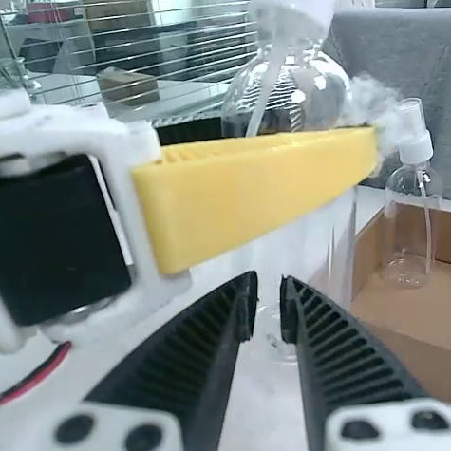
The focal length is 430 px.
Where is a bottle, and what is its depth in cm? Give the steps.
Pixel: (414, 187)
Endpoints: (385, 191), (441, 195)
Span in pixels = sqrt((441 - 385)^2 + (195 - 191)^2) = 56 px
True span: about 4.0 cm
Depth = focal length * true span / span in pixels = 430 * 4.0 / 56 = 30.7 cm
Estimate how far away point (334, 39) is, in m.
0.507
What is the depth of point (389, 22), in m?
0.445
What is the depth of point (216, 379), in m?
0.097
